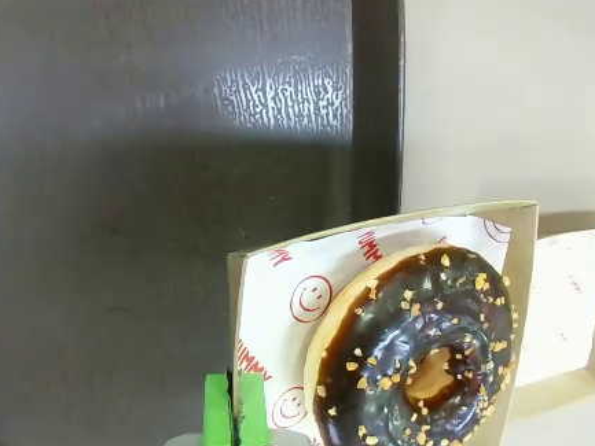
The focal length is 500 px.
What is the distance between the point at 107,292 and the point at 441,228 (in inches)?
7.26

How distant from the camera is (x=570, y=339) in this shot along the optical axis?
356 mm

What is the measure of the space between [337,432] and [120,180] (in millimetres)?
166

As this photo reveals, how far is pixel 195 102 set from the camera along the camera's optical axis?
245mm

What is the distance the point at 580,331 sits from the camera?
356 millimetres

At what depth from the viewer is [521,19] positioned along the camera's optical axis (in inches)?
10.76

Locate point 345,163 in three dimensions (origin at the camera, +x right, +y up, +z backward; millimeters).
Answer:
(27, 32, -272)

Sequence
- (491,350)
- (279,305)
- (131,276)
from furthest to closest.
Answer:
1. (131,276)
2. (491,350)
3. (279,305)

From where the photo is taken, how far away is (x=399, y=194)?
0.252 metres

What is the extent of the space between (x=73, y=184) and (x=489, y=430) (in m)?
0.246

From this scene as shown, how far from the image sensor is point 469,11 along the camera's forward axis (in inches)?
10.43

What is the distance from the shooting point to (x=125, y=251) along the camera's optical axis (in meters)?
0.261

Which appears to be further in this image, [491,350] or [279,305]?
[491,350]

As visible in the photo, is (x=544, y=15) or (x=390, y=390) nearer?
(x=390, y=390)

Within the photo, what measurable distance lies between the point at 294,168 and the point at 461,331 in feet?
0.423

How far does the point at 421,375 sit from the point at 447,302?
3.1 centimetres

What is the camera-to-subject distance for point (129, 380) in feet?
0.936

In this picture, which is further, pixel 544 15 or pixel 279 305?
pixel 544 15

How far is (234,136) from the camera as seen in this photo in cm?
25.5

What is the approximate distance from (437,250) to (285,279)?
0.196ft

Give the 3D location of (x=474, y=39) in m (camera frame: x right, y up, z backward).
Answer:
(0.106, 0.109, -0.271)

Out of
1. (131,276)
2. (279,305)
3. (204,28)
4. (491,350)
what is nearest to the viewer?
(279,305)

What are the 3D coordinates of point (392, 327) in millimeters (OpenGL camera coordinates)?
(33, -35, -166)
